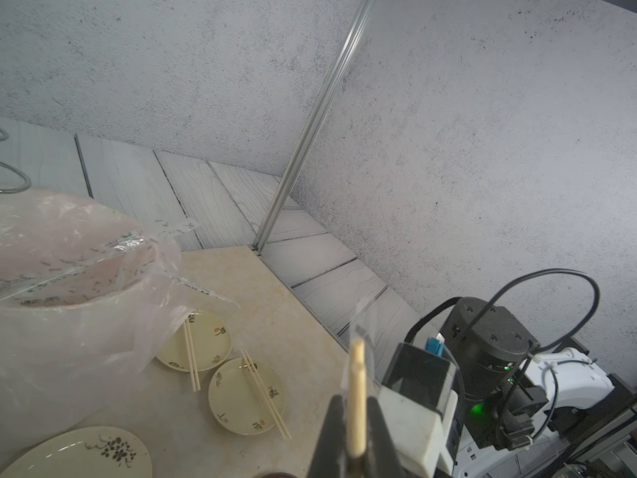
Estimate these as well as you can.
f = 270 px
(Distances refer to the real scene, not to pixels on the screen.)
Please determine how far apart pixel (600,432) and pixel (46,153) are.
44.7 in.
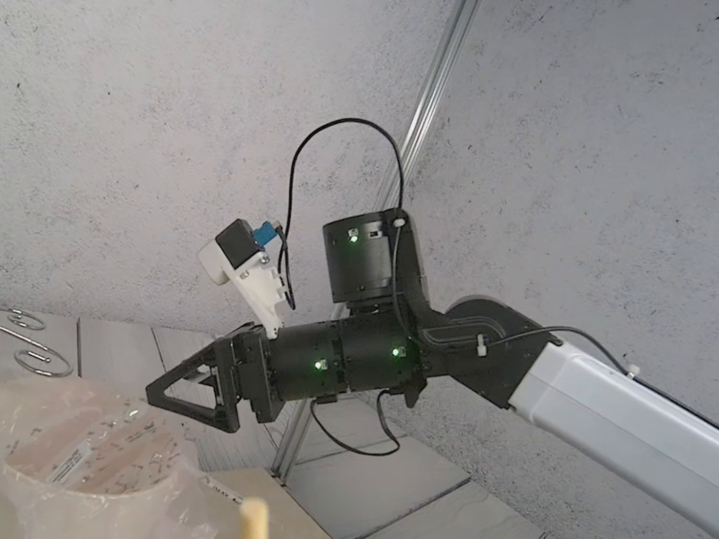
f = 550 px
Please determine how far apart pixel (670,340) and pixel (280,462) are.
25.6 in.
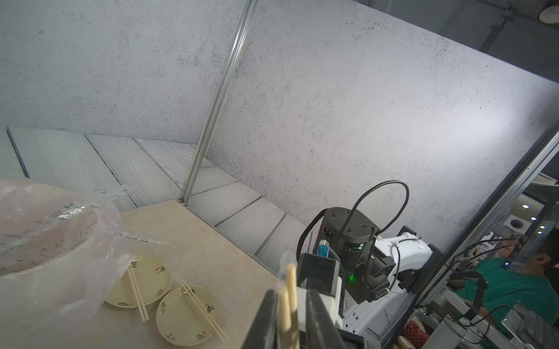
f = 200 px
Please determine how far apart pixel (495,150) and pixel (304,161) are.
22.4 in.
